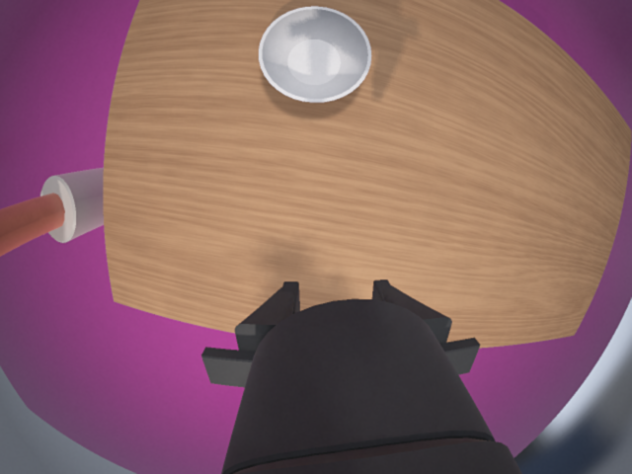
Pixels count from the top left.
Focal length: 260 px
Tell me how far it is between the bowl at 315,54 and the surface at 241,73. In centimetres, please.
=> Around 7.3 cm.
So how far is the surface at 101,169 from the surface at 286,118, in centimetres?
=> Around 30.6 cm.
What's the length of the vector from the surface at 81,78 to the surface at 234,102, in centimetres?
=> Around 137.9 cm.
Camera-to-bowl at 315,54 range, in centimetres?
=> Around 20.4 cm.
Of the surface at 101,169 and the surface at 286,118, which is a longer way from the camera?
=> The surface at 101,169.
